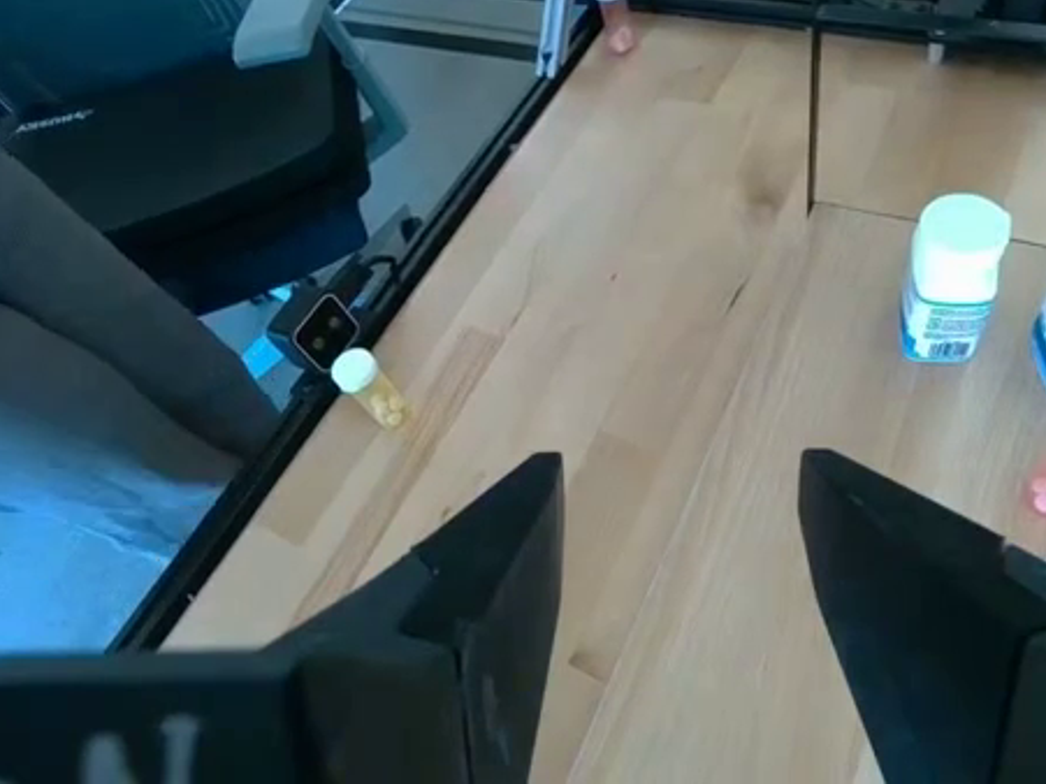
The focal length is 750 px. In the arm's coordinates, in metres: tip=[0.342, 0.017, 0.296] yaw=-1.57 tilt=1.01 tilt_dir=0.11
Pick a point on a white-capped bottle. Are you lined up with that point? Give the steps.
White-capped bottle: pixel (365, 383)
Going straight down, the gripper lands at: (753, 782)
Offset right in the picture ≈ -0.212 m
Offset up in the picture ≈ 0.211 m
Picture right, in the arm's axes = (cos(yaw), sin(yaw)) = (cos(-1.57), sin(-1.57)) = (0.001, -1.000)
Picture up, in the arm's axes = (-sin(yaw), cos(yaw)) = (1.000, 0.001)
Move = offset right × picture right + offset up × picture up = -0.212 × (0.001, -1.000) + 0.211 × (1.000, 0.001) = (0.211, 0.212) m
New position = tip + move = (0.342, 0.017) + (0.211, 0.212) = (0.553, 0.229) m
Length of the move = √(0.211² + 0.212²) = 0.299 m
Lined up (within 0.02 m)? 0.299 ≥ 0.02, so no
